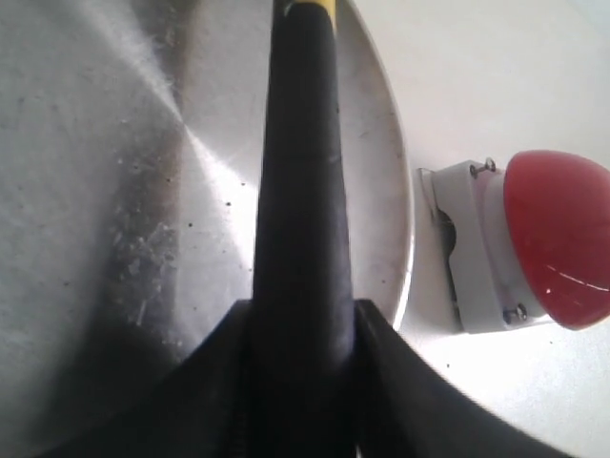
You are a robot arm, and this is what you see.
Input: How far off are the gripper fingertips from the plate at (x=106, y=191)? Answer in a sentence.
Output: Measured at the fingertips, my distance to the plate at (x=106, y=191) is 6.6 cm.
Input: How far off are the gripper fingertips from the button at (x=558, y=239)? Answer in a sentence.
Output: Measured at the fingertips, my distance to the button at (x=558, y=239) is 14.1 cm.
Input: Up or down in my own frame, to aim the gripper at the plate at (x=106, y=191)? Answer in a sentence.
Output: In the tool frame, pointing straight at the plate at (x=106, y=191) requires the gripper to move up.
